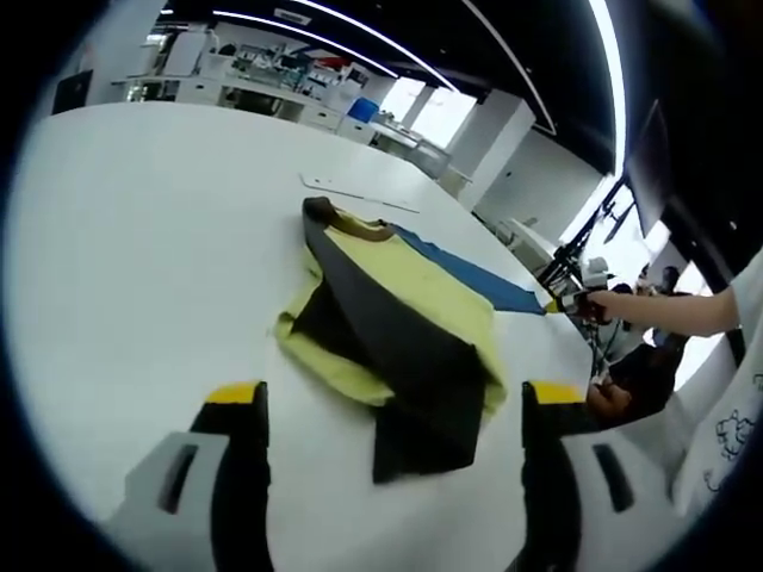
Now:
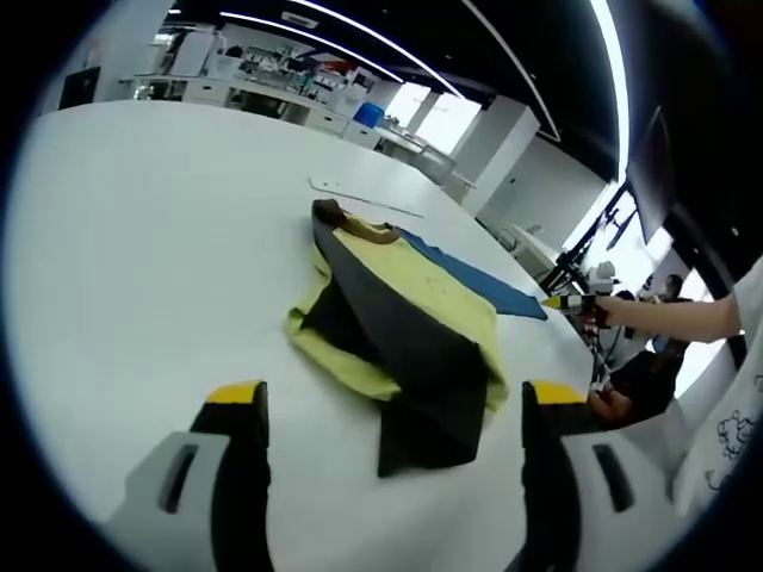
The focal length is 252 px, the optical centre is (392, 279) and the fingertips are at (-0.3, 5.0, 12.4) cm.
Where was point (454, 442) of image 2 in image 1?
[451, 446]
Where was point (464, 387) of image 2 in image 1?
[460, 390]
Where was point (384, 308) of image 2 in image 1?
[377, 309]
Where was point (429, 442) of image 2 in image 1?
[425, 447]
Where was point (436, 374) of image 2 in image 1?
[431, 379]
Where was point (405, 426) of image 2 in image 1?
[401, 431]
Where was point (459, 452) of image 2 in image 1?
[456, 456]
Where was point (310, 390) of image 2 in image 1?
[302, 396]
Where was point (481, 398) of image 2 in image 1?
[478, 401]
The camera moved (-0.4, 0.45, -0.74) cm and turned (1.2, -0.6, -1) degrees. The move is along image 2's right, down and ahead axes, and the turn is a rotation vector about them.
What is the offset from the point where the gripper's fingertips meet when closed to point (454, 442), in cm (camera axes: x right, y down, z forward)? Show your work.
Same point in image 1: (451, 446)
Lens distortion: too large to triangulate
Depth by eye ~ 15.1 cm
Right of the camera ~ 4.5 cm
Down from the camera ~ 11.8 cm
From the fingertips = (right, down, depth) - fingertips = (4.5, 11.8, 15.1) - (-0.3, 5.0, 12.4) = (4.8, 6.8, 2.7) cm
Is that point where the fingertips would close? no
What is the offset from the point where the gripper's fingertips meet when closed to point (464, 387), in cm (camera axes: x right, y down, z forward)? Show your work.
Same point in image 1: (460, 390)
Lens distortion: small
Without the rotation = (460, 390) rotated by (-1.2, 0.6, 1) degrees = (461, 398)
Parallax in y = 398 - 387 = 11 px
Pixels from centre = 398 - 279 = 119 px
Depth = (focal length * move down - pixels from centre * move ahead) / parallax = (252 * 0.45 - 119 * (-0.74)) / 11 = (113.4 - (-88.06)) / 11 = 201.46 / 11 = 18.3 cm
Right of the camera ~ 5.7 cm
Down from the camera ~ 8.6 cm
From the fingertips = (right, down, depth) - fingertips = (5.7, 8.6, 18.3) - (-0.3, 5.0, 12.4) = (6.0, 3.6, 5.9) cm
Is that point where the fingertips would close? no
